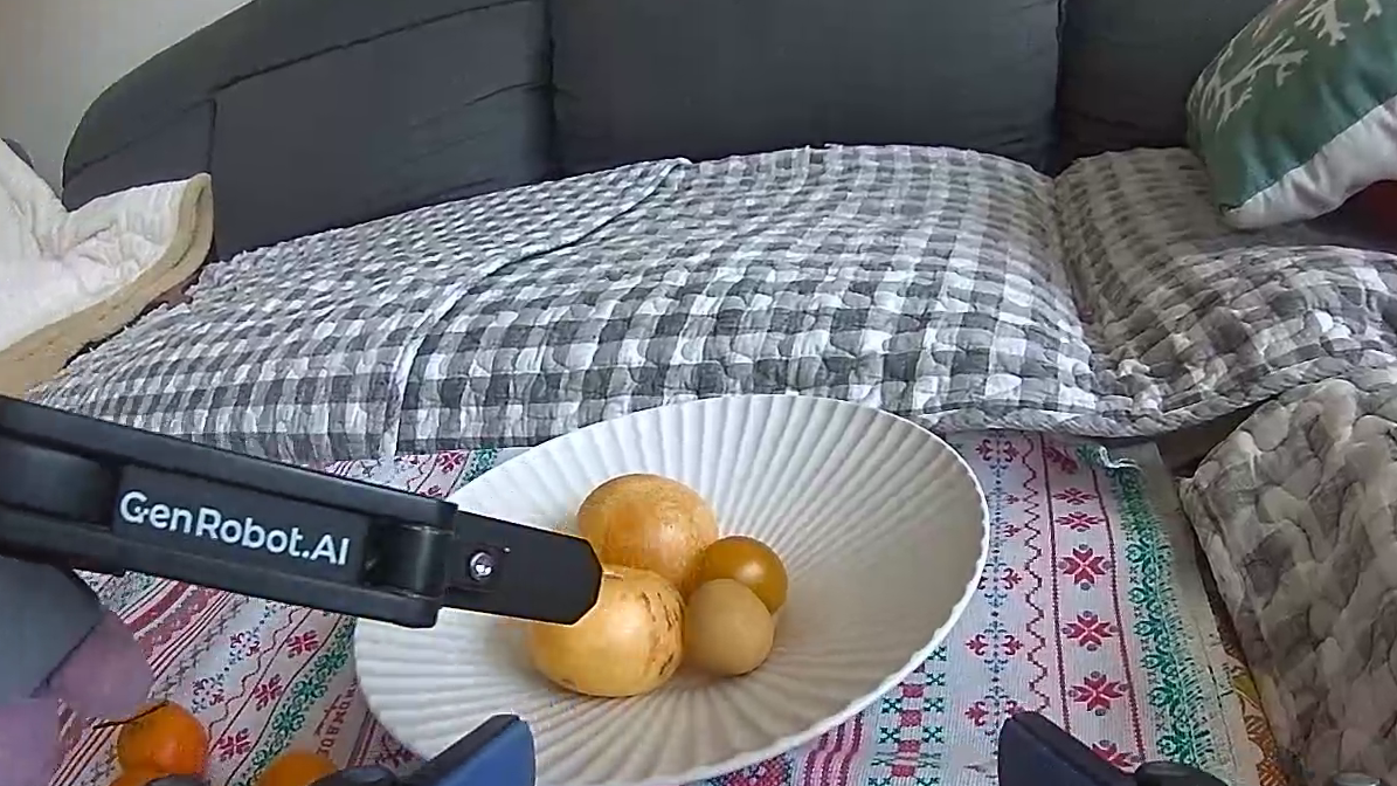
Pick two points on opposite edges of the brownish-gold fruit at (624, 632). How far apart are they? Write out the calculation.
Real size ~ 4.6 cm
Edge pixels: (557, 684), (677, 593)
Size in the image = sqrt((677 - 557)**2 + (684 - 593)**2) = 151 px
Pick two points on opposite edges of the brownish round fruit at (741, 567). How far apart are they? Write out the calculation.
Real size ~ 2.9 cm
Edge pixels: (702, 554), (786, 584)
Size in the image = sqrt((786 - 702)**2 + (584 - 554)**2) = 89 px
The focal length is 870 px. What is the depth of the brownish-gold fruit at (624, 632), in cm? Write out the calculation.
Depth = focal length * real size / size in the image = 870 * 4.6 / 151 = 26.5 cm
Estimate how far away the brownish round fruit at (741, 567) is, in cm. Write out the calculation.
Depth = focal length * real size / size in the image = 870 * 2.9 / 89 = 28.3 cm
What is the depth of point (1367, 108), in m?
0.312
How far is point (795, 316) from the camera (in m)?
0.411
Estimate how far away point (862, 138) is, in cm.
78.5
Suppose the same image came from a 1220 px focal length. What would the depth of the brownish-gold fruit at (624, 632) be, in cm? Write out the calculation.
Depth = focal length * real size / size in the image = 1220 * 4.6 / 151 = 37.2 cm
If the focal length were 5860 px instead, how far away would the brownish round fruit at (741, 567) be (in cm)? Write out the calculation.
Depth = focal length * real size / size in the image = 5860 * 2.9 / 89 = 190.9 cm
